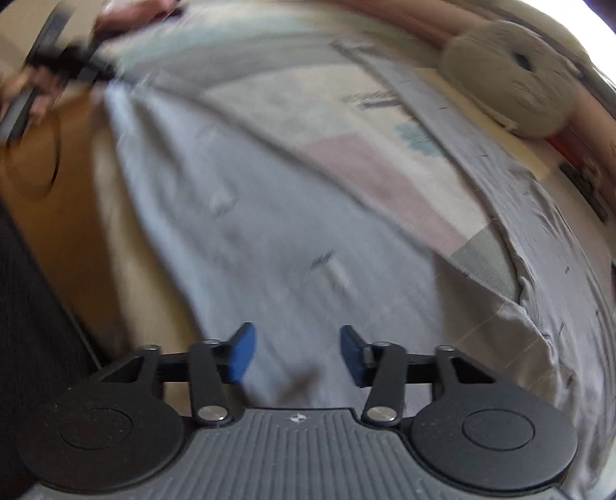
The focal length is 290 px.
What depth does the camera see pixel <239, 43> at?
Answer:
433 mm
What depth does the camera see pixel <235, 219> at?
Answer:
220 mm
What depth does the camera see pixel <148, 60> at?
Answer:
392 mm
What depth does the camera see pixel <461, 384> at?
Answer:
62 mm
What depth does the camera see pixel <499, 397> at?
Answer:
54 mm
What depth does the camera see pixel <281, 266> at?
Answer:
203 mm
